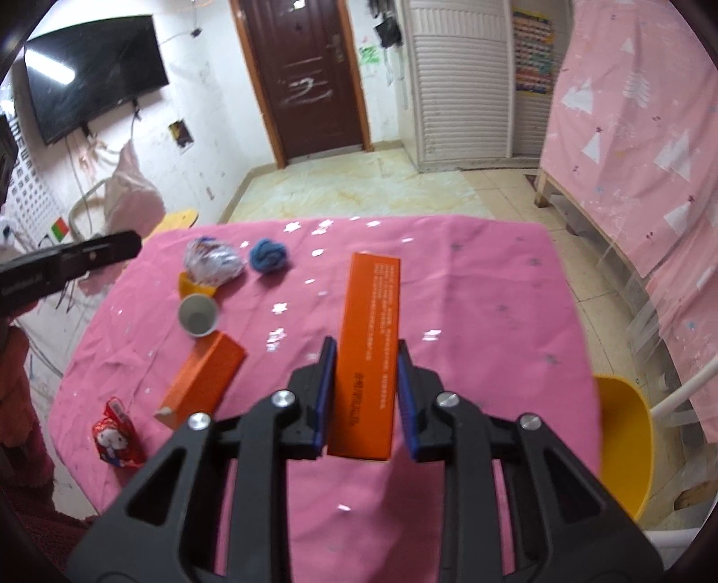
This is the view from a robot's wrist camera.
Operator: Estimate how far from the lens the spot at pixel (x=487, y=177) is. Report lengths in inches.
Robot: 70 in
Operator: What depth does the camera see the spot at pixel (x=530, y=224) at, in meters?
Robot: 0.25 m
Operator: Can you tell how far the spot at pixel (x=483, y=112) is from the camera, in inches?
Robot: 61 in
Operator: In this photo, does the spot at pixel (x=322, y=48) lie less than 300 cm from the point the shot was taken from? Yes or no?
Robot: Yes
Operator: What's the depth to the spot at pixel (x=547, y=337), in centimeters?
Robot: 17 cm
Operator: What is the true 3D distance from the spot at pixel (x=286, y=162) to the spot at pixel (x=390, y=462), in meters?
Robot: 2.68 m
